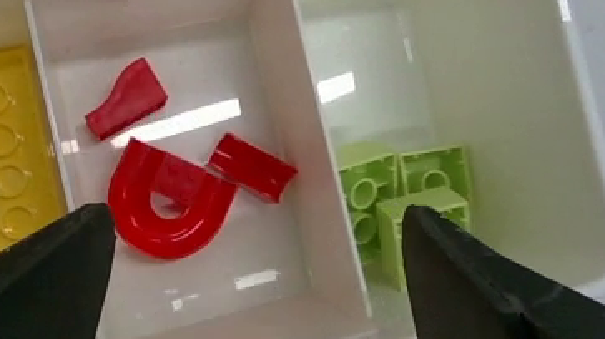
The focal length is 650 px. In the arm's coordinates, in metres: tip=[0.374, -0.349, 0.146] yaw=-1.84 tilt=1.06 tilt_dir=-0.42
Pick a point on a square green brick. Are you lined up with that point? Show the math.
Square green brick: at (429, 168)
Where the gripper would land if it went straight down: (204, 232)
Offset right in the picture ≈ 0.095 m
Offset up in the picture ≈ 0.027 m
Picture right, in the arm's axes = (cos(yaw), sin(yaw)) = (cos(-1.84), sin(-1.84)) = (-0.266, -0.964)
Picture up, in the arm's axes = (-sin(yaw), cos(yaw)) = (0.964, -0.266)
Move = offset right × picture right + offset up × picture up = 0.095 × (-0.266, -0.964) + 0.027 × (0.964, -0.266) = (0.001, -0.099) m
Target = tip + move = (0.374, -0.349) + (0.001, -0.099) = (0.375, -0.448) m
Distance to move = √(0.001² + (-0.099)²) = 0.099 m
Lined up (within 0.02 m)? 0.099 ≥ 0.02, so no
